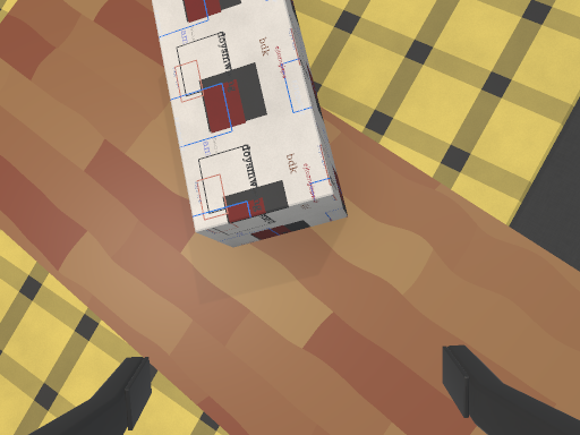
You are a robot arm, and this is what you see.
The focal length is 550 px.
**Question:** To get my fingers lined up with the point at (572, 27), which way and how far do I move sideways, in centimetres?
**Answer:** Right by 17.2 centimetres.

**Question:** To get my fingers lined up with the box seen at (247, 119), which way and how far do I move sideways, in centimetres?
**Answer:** Left by 2.4 centimetres.

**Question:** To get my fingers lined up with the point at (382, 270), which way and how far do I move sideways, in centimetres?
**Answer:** Right by 5.5 centimetres.

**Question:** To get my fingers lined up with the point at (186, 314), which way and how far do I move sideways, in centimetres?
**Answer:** Left by 6.8 centimetres.

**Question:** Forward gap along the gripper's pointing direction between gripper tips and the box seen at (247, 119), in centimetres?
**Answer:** 14.7 centimetres.

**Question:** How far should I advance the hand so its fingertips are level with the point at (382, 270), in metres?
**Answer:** 0.169 metres.

